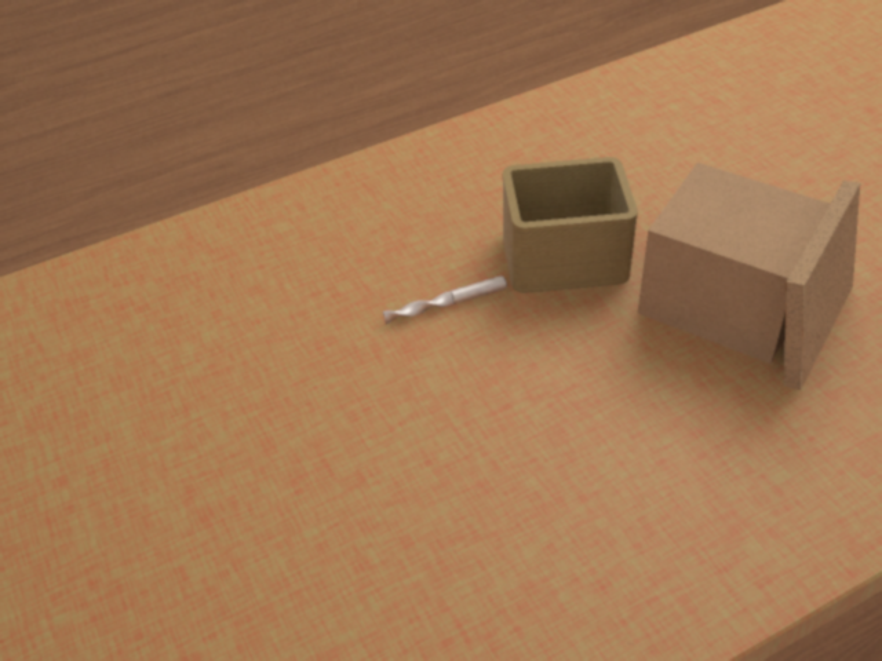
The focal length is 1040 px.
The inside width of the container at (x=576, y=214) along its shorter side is 3 inches.
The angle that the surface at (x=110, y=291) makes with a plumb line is 90°.
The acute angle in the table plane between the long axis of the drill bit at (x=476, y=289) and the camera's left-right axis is 21°.
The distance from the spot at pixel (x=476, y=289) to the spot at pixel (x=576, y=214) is 5 inches.
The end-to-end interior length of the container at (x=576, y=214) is 3 inches.
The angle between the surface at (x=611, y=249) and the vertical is 0°.
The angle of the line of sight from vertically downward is 44°.
